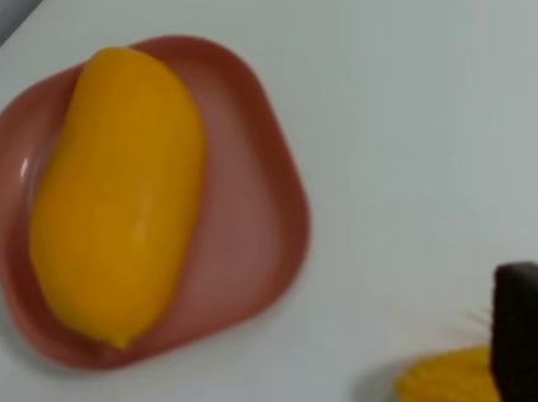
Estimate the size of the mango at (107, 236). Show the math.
Physical size ≈ 12.5 cm
Opposite edges: (77, 329), (165, 65)
Size in pixels = √((165 − 77)² + (329 − 65)²) = 278 px
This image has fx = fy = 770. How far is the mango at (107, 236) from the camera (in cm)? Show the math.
Distance from the camera = focal length × physical size / size in pixels = 770 × 12.5 / 278 = 34.6 cm
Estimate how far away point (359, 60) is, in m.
0.38
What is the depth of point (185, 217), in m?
0.34
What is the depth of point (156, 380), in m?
0.34
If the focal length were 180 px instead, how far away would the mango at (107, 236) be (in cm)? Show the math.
Distance from the camera = focal length × physical size / size in pixels = 180 × 12.5 / 278 = 8.1 cm
